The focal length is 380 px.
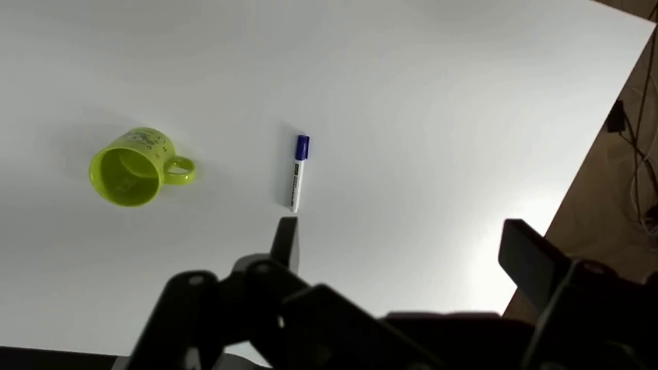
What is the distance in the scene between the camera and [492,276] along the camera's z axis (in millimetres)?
764

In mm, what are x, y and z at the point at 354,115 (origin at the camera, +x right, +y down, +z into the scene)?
(36, -111, 591)

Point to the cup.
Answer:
(134, 165)

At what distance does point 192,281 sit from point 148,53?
508mm

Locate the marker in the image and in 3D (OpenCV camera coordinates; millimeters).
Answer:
[298,175], at (-52, -18, 604)

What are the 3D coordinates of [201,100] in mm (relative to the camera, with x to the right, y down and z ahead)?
(-191, -125, 552)

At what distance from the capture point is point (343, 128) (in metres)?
0.597

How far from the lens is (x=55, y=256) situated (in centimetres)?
62.1

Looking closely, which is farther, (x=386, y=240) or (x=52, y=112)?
(x=386, y=240)

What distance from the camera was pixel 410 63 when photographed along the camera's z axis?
57.0 centimetres

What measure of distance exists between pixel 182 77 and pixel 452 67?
40.1cm

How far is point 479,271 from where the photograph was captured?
75.4 cm

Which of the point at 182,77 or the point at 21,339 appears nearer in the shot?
the point at 182,77

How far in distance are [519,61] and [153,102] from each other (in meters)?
0.559

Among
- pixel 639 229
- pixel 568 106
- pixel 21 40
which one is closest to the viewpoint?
pixel 21 40

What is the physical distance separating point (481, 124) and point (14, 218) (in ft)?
2.485

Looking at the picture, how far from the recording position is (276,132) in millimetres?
585

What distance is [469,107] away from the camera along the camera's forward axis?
0.612 meters

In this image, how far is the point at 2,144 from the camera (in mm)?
541
